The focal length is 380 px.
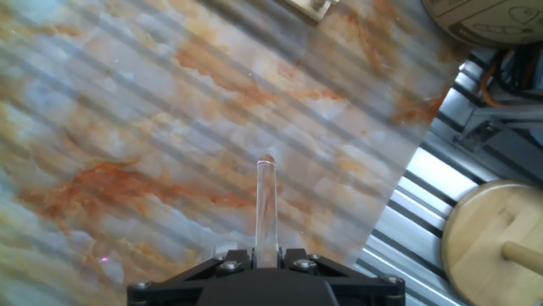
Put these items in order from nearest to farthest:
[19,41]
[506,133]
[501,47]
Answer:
[19,41] → [501,47] → [506,133]

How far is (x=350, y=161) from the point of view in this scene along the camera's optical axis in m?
0.448

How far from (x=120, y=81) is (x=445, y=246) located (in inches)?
16.41

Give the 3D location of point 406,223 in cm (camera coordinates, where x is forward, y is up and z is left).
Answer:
(46.3, -8.9, -16.0)

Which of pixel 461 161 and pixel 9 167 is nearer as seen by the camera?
pixel 9 167

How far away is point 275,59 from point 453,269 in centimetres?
32.3

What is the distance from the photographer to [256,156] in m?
0.436

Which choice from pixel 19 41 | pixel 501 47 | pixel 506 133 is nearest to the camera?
pixel 19 41

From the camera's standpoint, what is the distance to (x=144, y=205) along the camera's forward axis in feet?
1.400

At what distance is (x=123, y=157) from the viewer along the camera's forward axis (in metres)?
0.421

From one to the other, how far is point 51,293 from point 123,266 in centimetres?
8.2

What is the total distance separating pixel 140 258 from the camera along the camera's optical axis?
1.413 feet

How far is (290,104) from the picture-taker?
436mm

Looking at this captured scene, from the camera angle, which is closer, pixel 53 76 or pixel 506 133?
pixel 53 76

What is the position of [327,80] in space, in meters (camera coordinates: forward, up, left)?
(0.438, 0.079, -0.062)

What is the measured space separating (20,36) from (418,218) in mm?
486

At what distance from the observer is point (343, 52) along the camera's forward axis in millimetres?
438

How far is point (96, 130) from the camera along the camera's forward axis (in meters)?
0.415

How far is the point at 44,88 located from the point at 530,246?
0.584 metres

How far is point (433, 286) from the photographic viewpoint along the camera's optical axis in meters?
0.472

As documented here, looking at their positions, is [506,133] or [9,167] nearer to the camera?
[9,167]

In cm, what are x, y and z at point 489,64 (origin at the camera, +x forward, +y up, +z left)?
(46.0, 10.2, -25.8)

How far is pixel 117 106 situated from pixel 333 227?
279 mm
